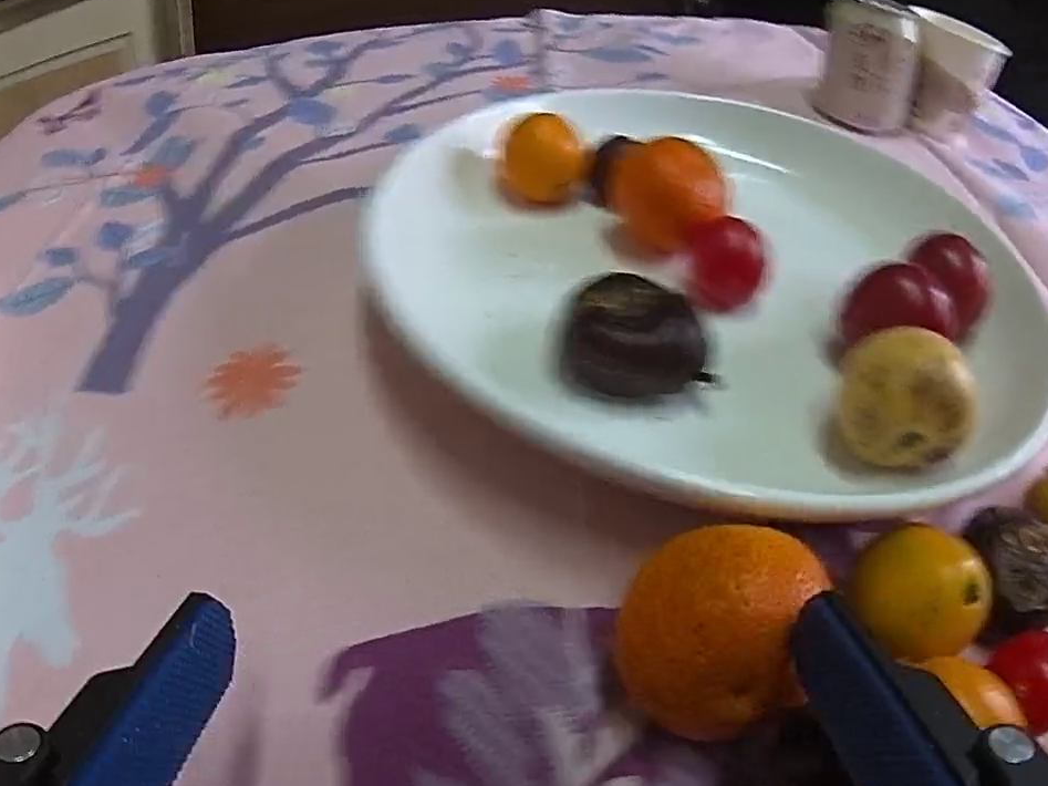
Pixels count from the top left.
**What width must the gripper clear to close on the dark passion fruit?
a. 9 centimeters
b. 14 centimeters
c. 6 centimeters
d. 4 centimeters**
d

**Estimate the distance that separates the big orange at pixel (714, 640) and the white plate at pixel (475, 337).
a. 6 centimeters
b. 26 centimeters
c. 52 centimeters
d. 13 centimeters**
d

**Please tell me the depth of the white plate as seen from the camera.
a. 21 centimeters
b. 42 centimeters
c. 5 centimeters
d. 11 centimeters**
a

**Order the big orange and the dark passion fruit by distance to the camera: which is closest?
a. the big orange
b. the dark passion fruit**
a

